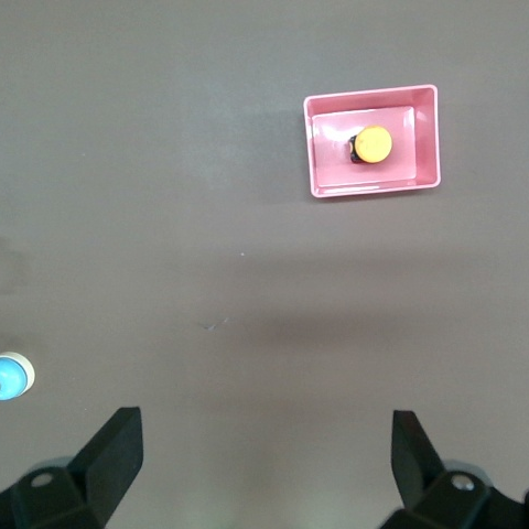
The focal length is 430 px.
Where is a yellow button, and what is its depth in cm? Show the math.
Position in the image: (374, 142)
Endpoints: (355, 144), (391, 144)
Apparent size = 391 - 355 = 36 px
True size ≈ 3.9 cm
Depth = focal length * true size / apparent size = 430 * 3.9 / 36 = 46.6 cm
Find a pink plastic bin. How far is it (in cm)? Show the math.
Position in the image: (408, 109)
Endpoints: (369, 91), (378, 192)
Apparent size = sqrt((378 - 369)^2 + (192 - 91)^2) = 101 px
True size ≈ 11.7 cm
Depth = focal length * true size / apparent size = 430 * 11.7 / 101 = 49.8 cm
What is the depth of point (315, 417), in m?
0.61
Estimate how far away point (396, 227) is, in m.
0.56
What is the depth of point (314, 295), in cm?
57.3
